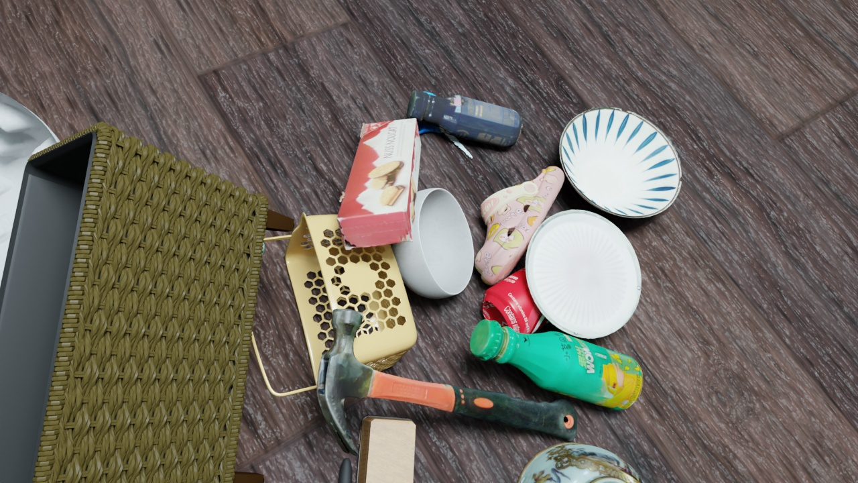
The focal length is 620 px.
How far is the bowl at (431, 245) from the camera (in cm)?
75.5
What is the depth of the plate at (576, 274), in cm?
74.3
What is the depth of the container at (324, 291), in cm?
69.3
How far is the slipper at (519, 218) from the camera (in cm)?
80.4
